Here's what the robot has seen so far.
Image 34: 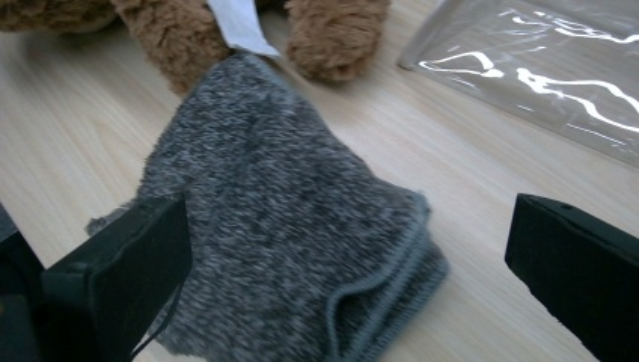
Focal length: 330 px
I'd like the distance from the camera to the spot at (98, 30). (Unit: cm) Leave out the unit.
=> 25.4
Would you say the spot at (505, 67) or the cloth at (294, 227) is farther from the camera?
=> spot at (505, 67)
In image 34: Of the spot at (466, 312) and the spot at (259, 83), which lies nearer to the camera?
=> spot at (466, 312)
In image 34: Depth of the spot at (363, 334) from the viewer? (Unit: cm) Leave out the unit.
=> 14.4
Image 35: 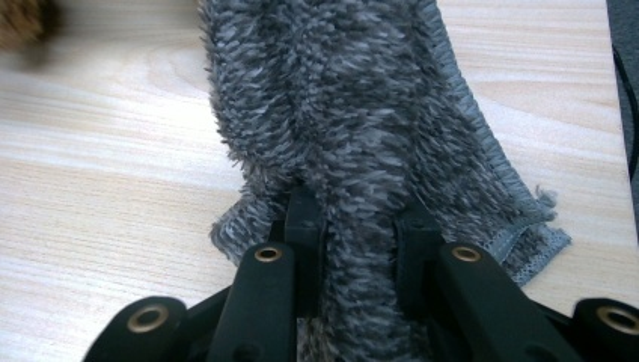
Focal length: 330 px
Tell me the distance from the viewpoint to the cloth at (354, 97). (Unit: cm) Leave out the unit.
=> 8.1
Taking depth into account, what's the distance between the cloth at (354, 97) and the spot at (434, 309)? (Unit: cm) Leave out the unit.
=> 5.3
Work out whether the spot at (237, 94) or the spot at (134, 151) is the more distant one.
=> spot at (134, 151)
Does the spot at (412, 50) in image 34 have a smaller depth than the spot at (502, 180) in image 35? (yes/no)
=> no
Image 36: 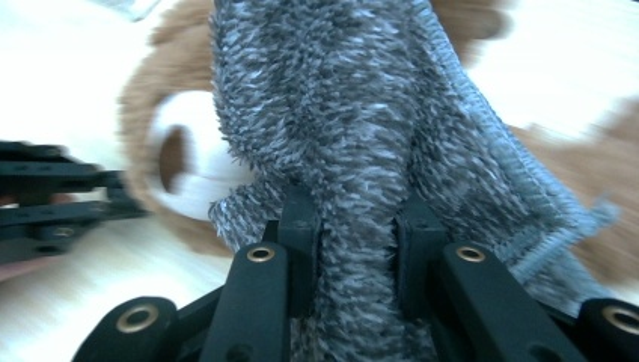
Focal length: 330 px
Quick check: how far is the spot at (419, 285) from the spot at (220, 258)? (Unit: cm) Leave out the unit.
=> 17.9
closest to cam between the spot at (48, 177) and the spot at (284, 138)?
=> spot at (284, 138)
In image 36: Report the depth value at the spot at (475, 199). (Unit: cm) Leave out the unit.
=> 9.4
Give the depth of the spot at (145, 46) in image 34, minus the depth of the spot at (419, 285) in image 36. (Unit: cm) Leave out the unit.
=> 11.3
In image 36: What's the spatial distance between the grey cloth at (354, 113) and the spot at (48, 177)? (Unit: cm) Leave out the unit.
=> 19.8
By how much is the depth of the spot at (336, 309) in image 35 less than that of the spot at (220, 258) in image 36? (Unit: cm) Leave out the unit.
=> 14.9
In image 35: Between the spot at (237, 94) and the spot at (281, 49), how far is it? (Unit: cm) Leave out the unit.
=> 1.7
